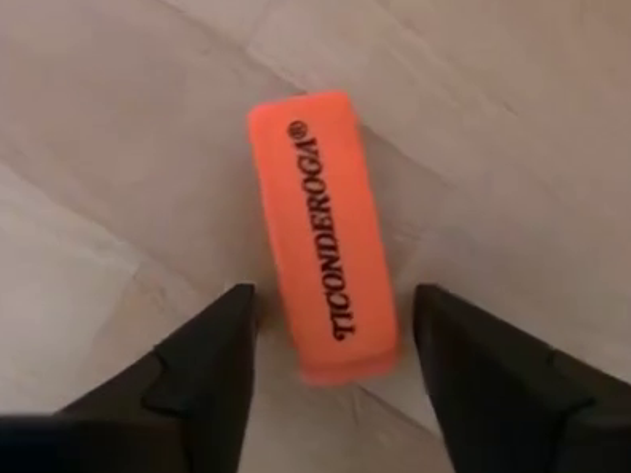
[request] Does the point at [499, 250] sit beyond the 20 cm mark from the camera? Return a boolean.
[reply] False
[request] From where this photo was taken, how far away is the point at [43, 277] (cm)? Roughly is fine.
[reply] Close to 10 cm.
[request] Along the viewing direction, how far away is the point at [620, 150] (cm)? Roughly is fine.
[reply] About 10 cm from the camera.
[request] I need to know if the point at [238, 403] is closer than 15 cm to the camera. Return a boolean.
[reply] True
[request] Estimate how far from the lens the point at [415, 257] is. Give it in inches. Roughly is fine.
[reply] 4 in.
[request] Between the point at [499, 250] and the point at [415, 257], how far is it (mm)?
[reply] Roughly 17 mm in a straight line.
